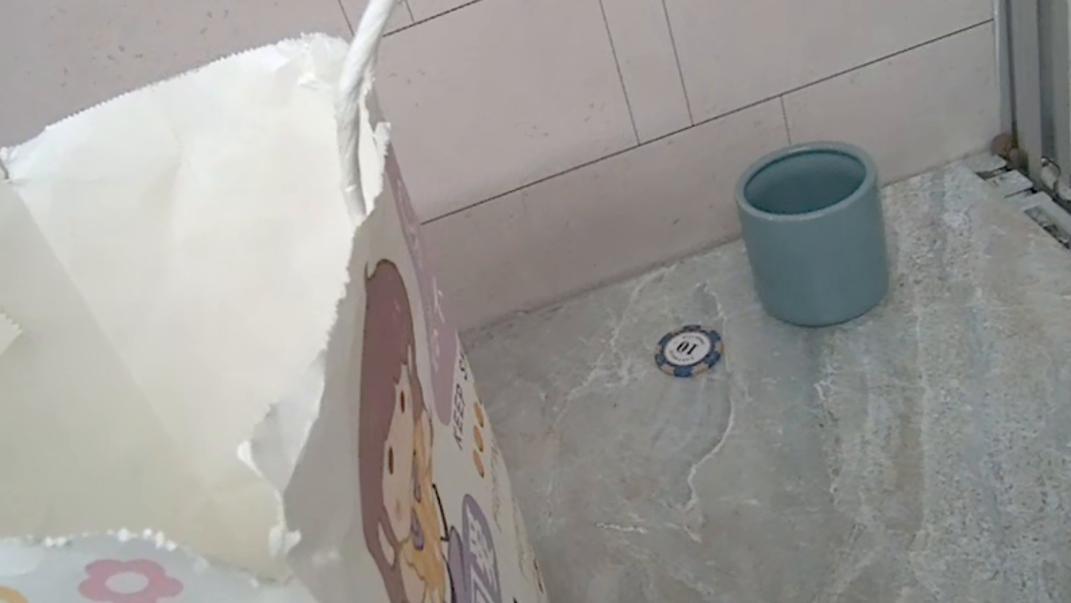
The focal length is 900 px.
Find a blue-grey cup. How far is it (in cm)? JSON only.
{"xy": [818, 276], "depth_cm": 49.1}
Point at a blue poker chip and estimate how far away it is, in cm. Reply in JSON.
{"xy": [693, 349], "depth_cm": 53.0}
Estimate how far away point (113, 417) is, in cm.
34.3
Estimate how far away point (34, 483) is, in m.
0.304
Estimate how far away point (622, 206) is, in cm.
62.3
